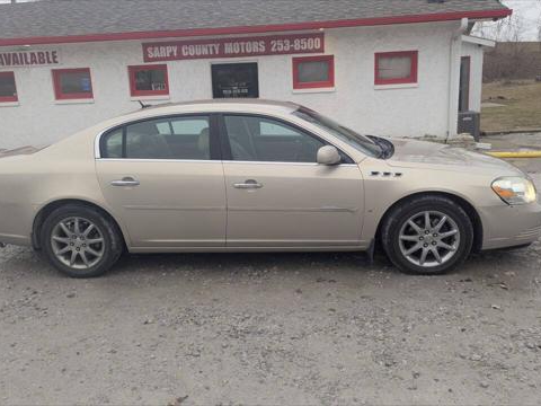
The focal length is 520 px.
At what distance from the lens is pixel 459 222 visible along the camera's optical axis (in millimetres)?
4408

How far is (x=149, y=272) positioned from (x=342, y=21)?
7.51 m

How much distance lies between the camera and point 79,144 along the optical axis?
465cm

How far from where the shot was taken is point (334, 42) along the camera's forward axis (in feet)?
36.4

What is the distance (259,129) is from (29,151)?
2.25m

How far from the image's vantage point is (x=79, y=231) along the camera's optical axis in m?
4.61

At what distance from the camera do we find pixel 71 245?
15.2ft

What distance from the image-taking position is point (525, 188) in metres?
4.50

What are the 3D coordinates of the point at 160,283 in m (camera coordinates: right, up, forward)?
(-0.96, -0.70, 4.53)

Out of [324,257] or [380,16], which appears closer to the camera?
[324,257]

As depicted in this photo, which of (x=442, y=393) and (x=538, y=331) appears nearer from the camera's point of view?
(x=442, y=393)

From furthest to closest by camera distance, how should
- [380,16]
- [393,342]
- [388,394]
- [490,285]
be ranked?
[380,16] → [490,285] → [393,342] → [388,394]

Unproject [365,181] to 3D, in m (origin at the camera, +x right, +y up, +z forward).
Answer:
(0.78, 0.18, 4.37)

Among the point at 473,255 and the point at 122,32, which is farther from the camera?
the point at 122,32

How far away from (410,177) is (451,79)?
25.2 ft

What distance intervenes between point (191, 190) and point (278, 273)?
1.07 meters

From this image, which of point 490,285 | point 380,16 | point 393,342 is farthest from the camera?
point 380,16

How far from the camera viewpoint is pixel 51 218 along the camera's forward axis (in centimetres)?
458

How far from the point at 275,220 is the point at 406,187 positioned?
1112 mm

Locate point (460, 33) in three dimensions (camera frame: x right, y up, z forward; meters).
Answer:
(3.86, 3.46, 10.87)

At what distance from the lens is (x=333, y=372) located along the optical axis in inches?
124

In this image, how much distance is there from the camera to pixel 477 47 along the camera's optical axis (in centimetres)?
1620

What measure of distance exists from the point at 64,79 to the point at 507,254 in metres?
10.0
